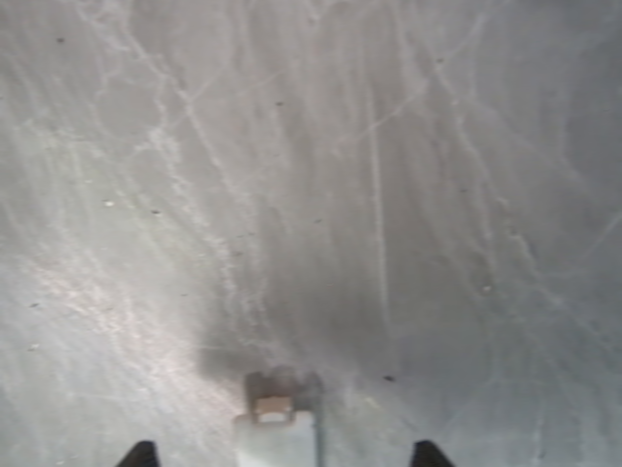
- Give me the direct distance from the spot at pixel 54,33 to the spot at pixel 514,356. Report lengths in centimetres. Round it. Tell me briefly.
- They're about 16 centimeters apart.
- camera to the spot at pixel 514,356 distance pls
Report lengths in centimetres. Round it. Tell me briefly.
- Close to 12 centimeters.
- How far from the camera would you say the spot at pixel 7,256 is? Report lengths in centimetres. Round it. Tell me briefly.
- Around 11 centimeters.
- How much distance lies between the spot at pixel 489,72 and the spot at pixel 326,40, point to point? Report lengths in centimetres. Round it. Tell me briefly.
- They're about 4 centimeters apart.
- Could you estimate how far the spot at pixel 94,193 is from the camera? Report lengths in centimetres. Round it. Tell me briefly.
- Somewhere near 11 centimeters.
